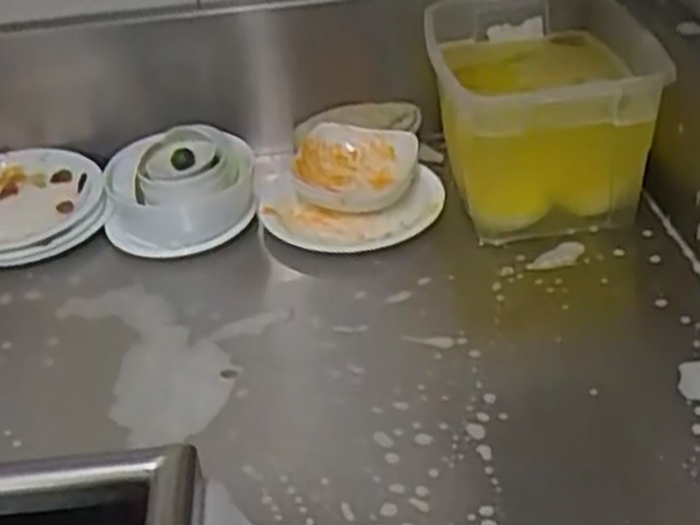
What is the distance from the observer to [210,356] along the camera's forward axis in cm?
94.2

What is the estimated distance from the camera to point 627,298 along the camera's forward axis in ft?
3.106

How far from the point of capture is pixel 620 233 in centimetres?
103.7

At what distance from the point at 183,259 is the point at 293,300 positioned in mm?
163

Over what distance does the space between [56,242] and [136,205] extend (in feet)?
0.381

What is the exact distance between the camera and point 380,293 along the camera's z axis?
1.022 meters

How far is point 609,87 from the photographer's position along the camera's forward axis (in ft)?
3.018

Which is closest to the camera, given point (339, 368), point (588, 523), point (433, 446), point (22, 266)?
point (588, 523)

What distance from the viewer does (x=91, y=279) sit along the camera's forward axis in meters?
1.099

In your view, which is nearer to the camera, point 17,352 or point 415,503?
point 415,503

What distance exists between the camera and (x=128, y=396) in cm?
89.8

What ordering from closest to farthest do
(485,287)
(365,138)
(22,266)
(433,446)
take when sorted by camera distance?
(433,446)
(485,287)
(22,266)
(365,138)

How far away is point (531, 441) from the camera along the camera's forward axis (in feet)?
2.605

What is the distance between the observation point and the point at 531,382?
2.868 ft

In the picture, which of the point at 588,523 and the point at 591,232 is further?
the point at 591,232

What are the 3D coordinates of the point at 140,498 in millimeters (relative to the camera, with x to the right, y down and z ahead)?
(-172, 193, 727)

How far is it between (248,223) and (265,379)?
0.312 meters

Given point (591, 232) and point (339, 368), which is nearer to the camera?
point (339, 368)

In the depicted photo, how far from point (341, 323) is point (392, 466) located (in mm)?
230

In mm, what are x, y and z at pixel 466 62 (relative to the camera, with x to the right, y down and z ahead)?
(162, -279, 1248)

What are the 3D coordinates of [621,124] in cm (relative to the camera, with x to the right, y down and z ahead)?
(29.5, -15.0, 97.6)

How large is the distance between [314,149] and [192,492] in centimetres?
61.5

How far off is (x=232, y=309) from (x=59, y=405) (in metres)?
0.225
